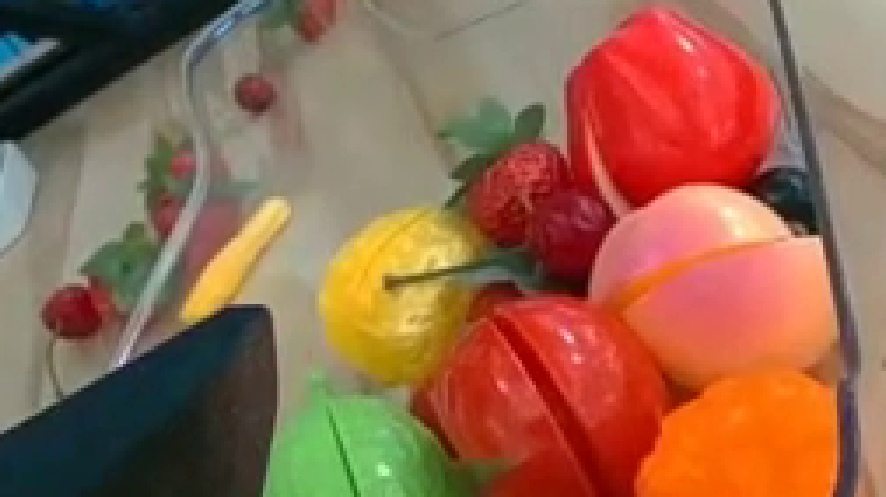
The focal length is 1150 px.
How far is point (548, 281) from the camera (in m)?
0.293
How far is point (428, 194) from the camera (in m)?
0.434
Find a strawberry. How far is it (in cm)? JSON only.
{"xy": [569, 229], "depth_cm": 29.0}
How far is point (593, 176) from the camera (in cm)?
29.9
